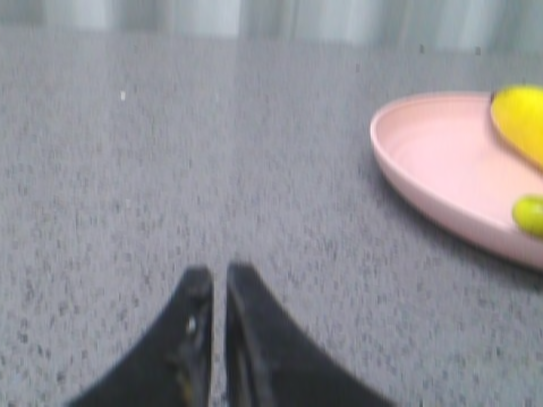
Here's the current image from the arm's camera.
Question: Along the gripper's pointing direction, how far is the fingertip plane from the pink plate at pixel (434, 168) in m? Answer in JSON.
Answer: {"value_m": 0.218}

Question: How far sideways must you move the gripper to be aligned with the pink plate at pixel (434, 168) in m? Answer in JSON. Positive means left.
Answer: {"left_m": -0.133}

